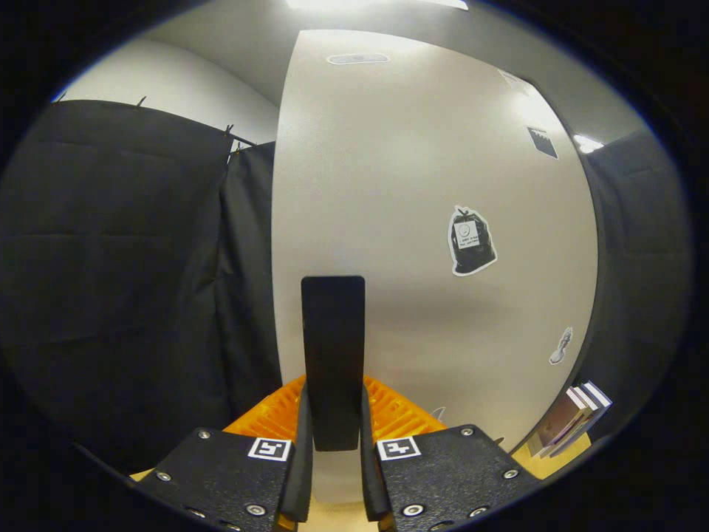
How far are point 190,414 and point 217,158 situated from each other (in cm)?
151.7

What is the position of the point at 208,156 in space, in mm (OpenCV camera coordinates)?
(-776, -699, 1011)

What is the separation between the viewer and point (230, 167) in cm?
114.3

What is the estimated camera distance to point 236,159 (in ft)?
3.812

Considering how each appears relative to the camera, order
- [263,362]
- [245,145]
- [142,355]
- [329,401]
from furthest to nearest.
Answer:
1. [245,145]
2. [263,362]
3. [142,355]
4. [329,401]

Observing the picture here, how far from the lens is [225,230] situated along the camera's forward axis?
1.066 m

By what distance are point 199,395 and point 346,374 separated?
111.9 cm

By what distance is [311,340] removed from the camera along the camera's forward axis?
0.125 meters

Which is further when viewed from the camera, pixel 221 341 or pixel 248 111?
pixel 248 111

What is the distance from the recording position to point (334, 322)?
12.6 centimetres

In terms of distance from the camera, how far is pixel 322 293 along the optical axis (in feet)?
0.413

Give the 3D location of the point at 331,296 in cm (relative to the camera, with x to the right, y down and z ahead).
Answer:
(-1.2, 1.8, 12.6)

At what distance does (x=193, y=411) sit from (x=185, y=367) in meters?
0.255

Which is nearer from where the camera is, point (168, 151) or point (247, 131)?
point (168, 151)

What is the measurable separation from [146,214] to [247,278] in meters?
0.576

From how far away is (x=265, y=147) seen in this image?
3.819 ft

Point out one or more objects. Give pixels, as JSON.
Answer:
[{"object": "pale cabinet door", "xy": [423, 222]}]

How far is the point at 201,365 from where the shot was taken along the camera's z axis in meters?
0.845
